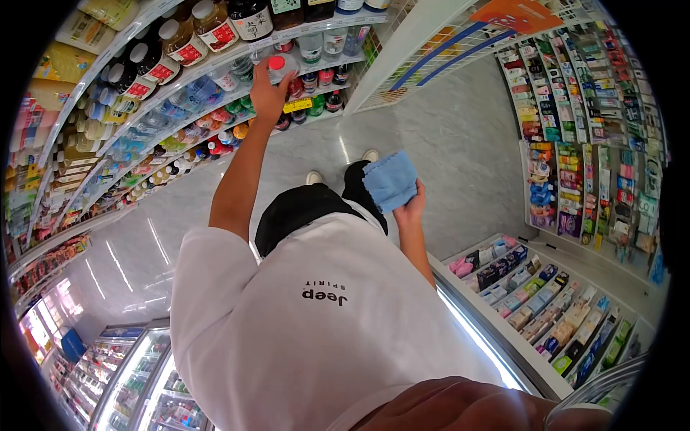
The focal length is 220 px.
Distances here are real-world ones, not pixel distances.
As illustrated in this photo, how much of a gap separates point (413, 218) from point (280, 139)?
111.1cm

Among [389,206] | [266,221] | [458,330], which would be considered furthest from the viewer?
[389,206]

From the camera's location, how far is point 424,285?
0.313 meters

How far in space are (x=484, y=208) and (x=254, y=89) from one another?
1.969 m

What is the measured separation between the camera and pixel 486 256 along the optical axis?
1.644 m

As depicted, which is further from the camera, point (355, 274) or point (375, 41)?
point (375, 41)

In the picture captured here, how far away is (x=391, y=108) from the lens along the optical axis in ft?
4.468

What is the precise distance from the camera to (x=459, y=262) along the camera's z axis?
163.7cm

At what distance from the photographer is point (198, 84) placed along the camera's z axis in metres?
0.438

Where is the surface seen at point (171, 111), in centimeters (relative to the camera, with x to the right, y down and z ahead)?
(-50.4, -32.1, 46.1)

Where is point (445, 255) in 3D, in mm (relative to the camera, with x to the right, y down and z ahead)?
(891, 319, 1686)

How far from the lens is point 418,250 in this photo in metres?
0.514

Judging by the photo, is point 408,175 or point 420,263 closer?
point 420,263

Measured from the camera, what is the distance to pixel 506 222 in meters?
1.783

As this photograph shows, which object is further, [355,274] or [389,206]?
[389,206]

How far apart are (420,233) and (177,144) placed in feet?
3.286

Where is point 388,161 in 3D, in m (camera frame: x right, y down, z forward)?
(0.131, -0.150, 0.565)

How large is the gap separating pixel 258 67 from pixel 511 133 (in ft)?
7.277

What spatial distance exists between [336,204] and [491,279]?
5.253 ft

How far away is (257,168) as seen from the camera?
1.358ft

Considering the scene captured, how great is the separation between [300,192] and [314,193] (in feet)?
0.115

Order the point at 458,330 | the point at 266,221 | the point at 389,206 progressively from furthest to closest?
the point at 389,206, the point at 266,221, the point at 458,330

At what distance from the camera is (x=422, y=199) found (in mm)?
538
